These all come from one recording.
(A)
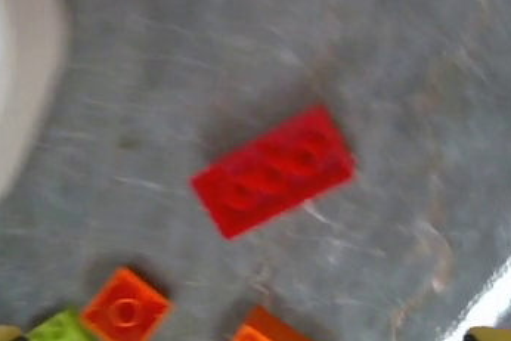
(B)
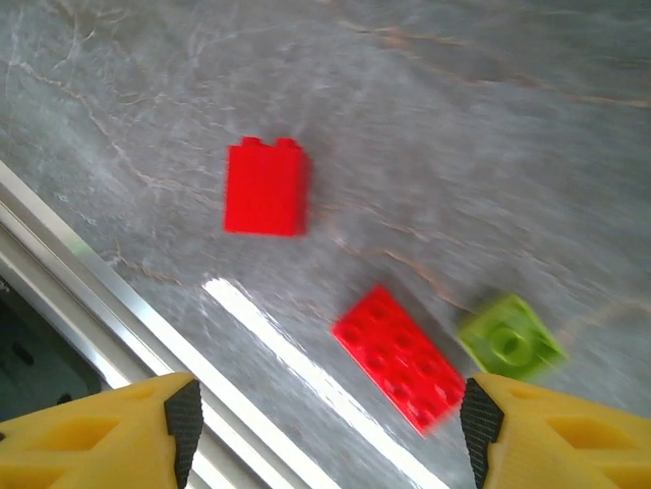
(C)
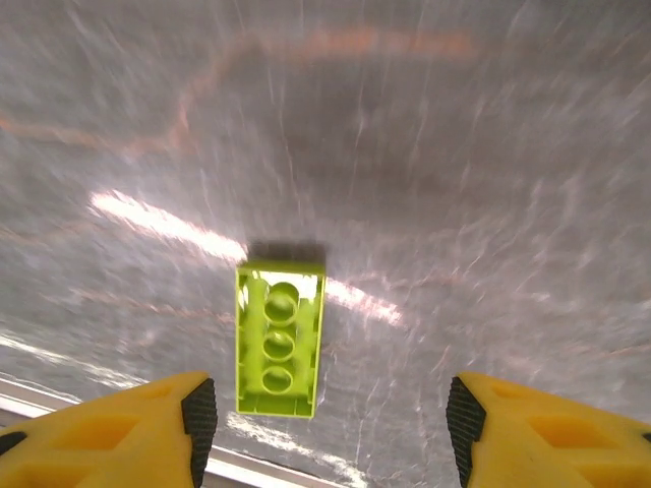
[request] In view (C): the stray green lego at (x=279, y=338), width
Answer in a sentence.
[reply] That'd be about 3.2 centimetres.
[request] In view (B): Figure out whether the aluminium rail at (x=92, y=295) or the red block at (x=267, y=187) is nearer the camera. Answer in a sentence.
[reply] It's the red block.
